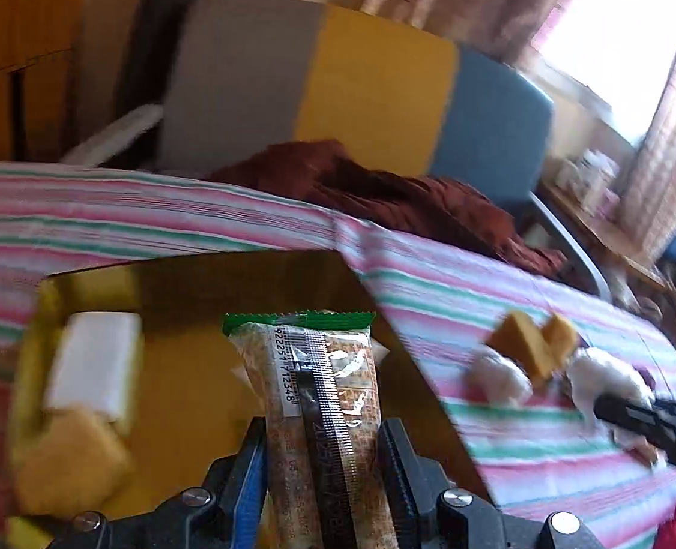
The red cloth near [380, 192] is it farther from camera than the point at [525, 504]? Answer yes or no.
yes
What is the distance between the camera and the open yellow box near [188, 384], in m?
0.255
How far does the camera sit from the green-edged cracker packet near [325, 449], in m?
0.097
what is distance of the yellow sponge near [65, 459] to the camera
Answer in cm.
13.3
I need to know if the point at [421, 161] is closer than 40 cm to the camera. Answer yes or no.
no
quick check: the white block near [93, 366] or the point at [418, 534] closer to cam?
point at [418, 534]
